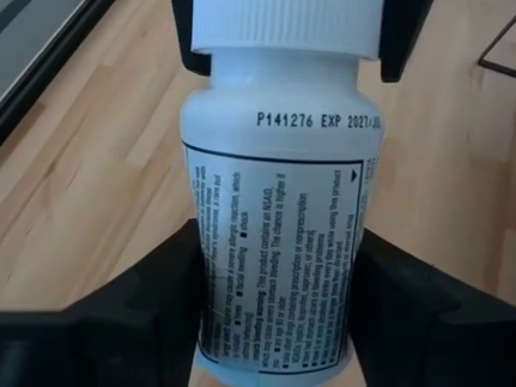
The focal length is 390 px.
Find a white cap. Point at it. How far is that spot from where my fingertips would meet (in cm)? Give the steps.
Where the fingertips would meet: at (274, 242), depth ~ 11.0 cm
White cap: at (298, 2), depth ~ 7.0 cm
Ahead = object depth - fingertip depth = 7.0 - 11.0 = -4.0 cm
Right of the fingertips ~ 0.1 cm
Down from the fingertips ~ -5.0 cm
Distance = sqrt(ahead**2 + right**2 + down**2) = sqrt((-4.0)**2 + 0.1**2 + (-5.0)**2) = 6.4 cm
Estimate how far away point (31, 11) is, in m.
1.735
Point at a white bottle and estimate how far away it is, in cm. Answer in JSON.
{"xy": [281, 124], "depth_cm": 7.3}
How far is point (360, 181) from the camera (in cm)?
7.9
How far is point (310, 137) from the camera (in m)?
0.073
